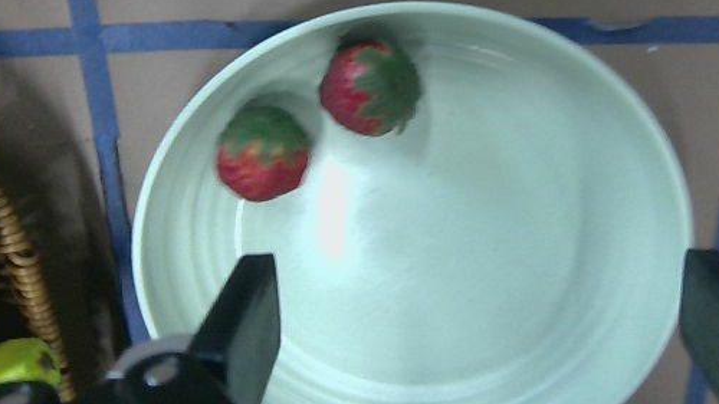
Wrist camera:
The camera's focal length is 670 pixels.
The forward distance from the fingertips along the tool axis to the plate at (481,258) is 9 centimeters.
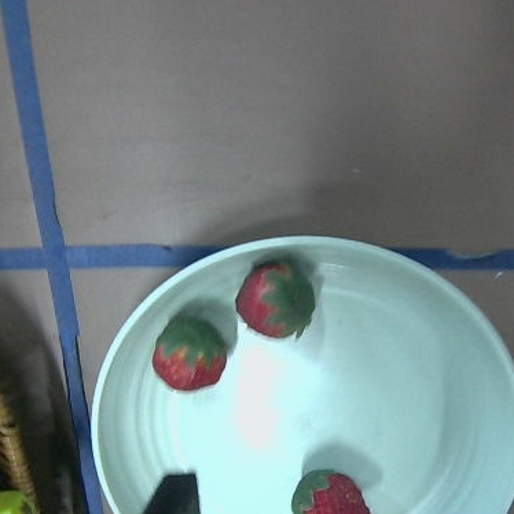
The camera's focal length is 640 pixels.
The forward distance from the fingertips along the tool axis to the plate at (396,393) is 14 centimeters.
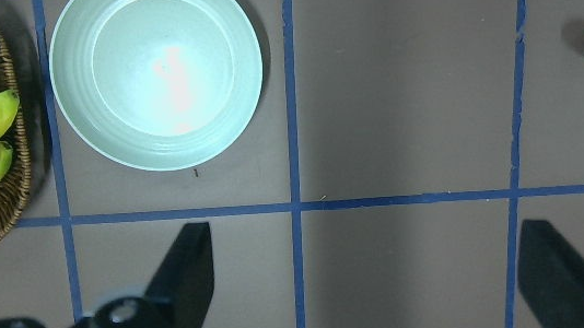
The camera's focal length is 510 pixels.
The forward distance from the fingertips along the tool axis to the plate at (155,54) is 34 centimeters.
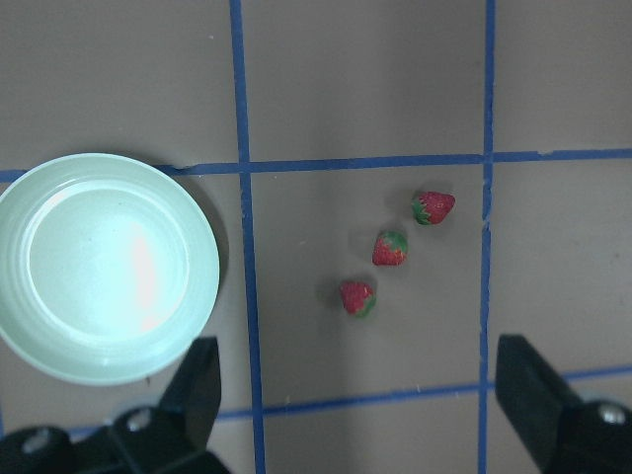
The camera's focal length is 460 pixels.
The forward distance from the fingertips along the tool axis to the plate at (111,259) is 25 centimeters.
